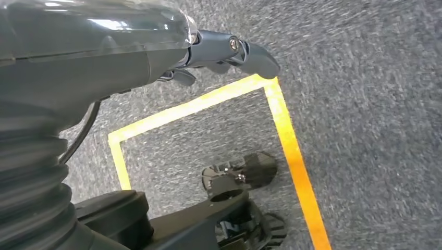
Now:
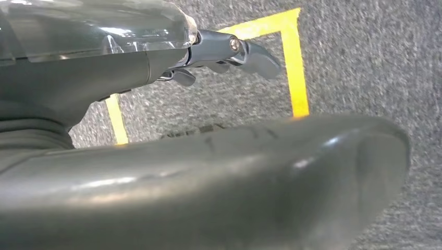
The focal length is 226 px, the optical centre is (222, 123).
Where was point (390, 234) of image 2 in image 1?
out of view
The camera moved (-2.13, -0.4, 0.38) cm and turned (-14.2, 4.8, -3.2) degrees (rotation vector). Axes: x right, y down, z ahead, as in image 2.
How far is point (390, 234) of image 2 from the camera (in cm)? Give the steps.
Same point in image 1: out of view, so can't triangulate
Depth: about 34.0 cm
